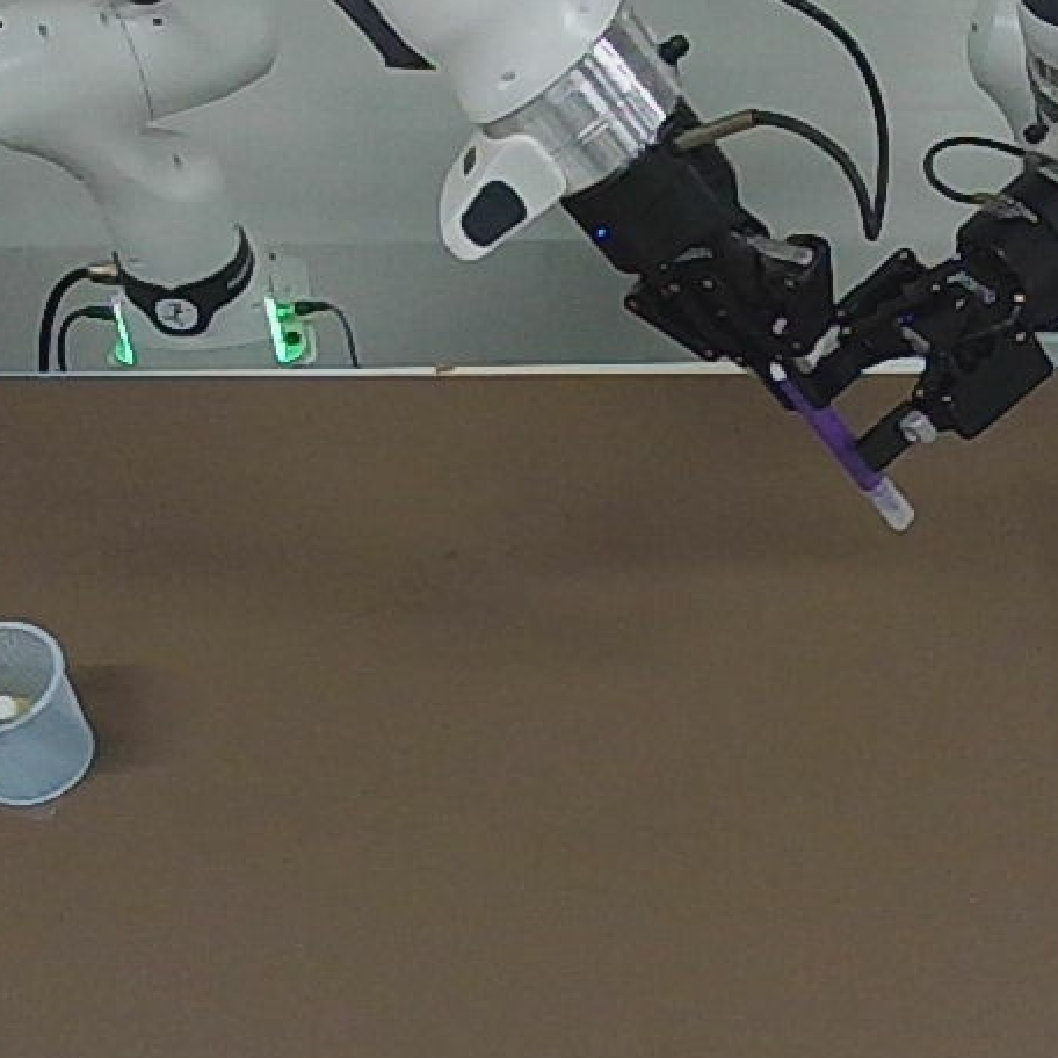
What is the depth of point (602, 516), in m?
1.15
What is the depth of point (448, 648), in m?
1.07
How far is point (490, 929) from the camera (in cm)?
94.3
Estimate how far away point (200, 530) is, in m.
1.13
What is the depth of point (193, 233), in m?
1.23
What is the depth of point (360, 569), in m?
1.11
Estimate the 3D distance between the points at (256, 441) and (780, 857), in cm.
56.6
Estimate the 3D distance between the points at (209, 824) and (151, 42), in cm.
59.9
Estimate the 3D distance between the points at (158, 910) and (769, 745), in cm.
43.3
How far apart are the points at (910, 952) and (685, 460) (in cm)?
45.6
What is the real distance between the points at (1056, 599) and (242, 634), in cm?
62.6
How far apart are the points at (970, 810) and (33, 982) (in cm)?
63.6
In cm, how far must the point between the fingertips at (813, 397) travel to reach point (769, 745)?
33.2
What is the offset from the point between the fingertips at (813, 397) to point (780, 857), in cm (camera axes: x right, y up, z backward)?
0.4, -27.8, -21.0
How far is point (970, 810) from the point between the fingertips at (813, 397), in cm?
36.9
